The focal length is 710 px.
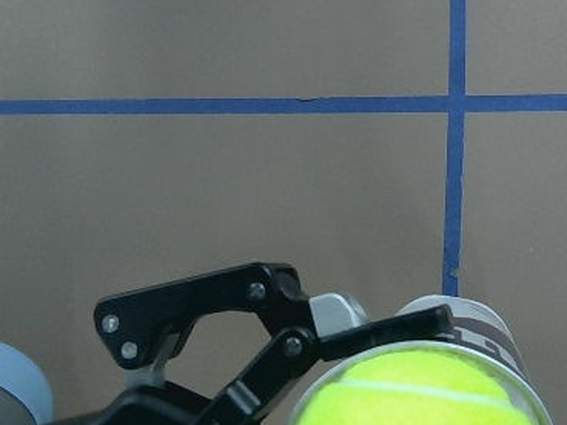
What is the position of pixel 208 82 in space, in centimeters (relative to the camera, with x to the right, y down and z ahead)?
(-4.9, -8.7, 48.2)

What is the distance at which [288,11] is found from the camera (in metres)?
0.47

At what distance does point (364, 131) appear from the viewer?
17.66 inches

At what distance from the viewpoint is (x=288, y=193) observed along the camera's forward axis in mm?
463

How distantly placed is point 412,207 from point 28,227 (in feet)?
0.89

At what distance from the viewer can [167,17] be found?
1.614ft

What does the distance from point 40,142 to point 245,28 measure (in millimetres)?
168

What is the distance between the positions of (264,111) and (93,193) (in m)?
0.14

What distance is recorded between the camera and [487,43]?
42.7cm

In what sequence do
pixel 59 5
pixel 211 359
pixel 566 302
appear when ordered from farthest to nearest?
pixel 59 5, pixel 211 359, pixel 566 302

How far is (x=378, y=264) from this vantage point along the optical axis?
0.44m

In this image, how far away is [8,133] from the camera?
0.53 meters

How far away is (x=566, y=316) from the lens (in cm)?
40.8

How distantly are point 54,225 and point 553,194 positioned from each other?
33.7 cm

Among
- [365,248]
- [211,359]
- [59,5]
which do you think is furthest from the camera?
[59,5]

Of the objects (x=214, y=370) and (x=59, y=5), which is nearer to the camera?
(x=214, y=370)

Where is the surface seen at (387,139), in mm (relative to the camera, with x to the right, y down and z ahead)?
(65, -46, 444)

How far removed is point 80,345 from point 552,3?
1.252 ft

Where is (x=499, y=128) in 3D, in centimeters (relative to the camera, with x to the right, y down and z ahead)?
(13.1, -5.1, 42.3)

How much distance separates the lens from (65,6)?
51.6 cm

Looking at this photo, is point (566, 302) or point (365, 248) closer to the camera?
point (566, 302)

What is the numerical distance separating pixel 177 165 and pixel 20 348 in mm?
175
